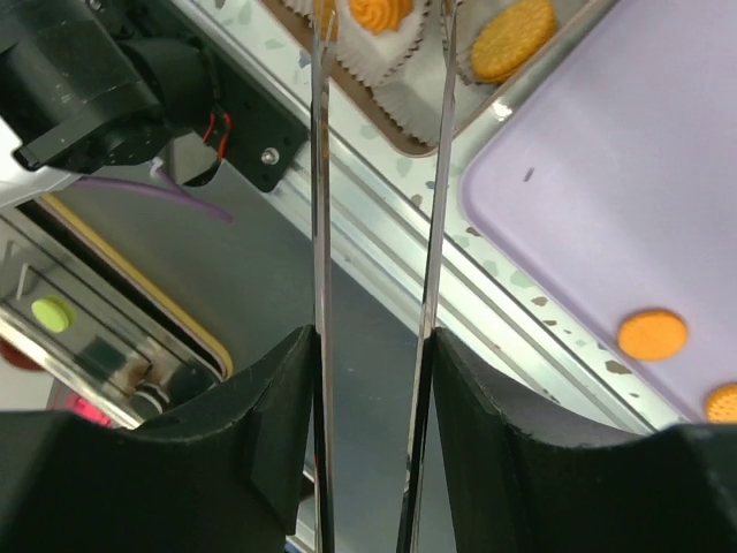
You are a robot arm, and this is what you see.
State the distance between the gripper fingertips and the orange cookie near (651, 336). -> 0.253 metres.
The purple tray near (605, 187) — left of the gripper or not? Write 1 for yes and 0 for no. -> 0
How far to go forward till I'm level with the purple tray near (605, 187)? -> 0.146 metres.
